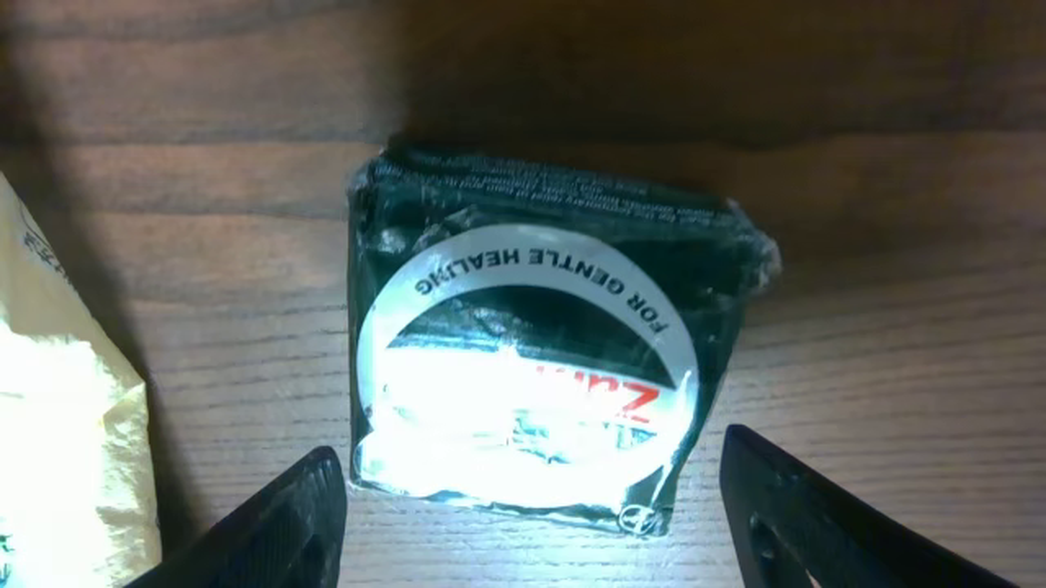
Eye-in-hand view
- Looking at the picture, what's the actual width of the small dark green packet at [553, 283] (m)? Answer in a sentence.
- Side to side, the width of the small dark green packet at [553, 283] is about 0.061 m.
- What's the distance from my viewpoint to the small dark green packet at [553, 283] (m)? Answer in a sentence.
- The camera sees the small dark green packet at [553, 283] at a depth of 0.080 m.
